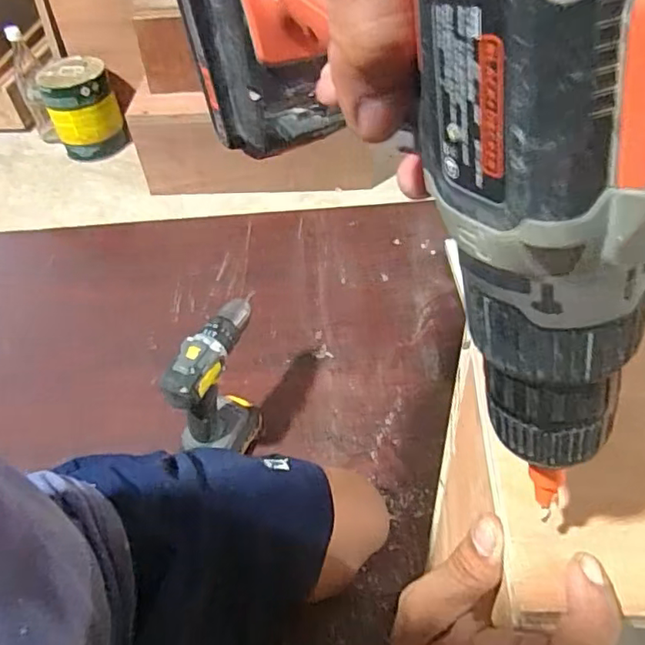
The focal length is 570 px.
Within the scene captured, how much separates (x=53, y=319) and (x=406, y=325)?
620 mm

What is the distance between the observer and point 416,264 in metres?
1.089

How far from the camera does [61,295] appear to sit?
104.5 cm

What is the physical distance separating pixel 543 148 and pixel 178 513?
549 millimetres

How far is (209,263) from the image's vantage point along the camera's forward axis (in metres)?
1.123

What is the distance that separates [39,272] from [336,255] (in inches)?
22.65

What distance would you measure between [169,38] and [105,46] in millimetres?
366

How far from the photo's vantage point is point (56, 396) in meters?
0.940

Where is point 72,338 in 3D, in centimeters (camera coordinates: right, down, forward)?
(-43.0, 2.0, 98.9)

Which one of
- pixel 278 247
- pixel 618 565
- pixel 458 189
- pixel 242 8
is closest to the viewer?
pixel 458 189

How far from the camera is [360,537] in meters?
0.698

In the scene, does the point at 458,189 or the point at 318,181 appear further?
the point at 318,181

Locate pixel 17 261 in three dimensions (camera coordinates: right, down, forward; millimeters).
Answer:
(-608, -128, 1124)

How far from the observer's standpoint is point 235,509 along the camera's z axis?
1.993 feet

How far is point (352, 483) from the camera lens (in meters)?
0.729

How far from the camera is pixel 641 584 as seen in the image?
0.238 meters

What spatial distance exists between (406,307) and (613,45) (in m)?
0.927

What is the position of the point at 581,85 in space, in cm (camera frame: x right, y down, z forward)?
(4.7, -4.3, 10.0)

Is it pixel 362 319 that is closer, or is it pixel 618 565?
pixel 618 565

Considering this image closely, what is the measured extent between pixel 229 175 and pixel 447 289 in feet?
1.805

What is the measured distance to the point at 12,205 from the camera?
1312 mm

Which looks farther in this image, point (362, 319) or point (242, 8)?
point (362, 319)

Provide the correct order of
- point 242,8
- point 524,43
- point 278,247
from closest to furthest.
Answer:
1. point 524,43
2. point 242,8
3. point 278,247
